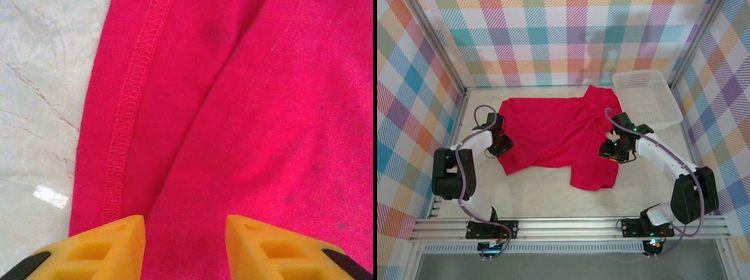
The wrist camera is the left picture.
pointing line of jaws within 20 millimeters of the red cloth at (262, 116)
No
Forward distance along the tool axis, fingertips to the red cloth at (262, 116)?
~3.7 centimeters
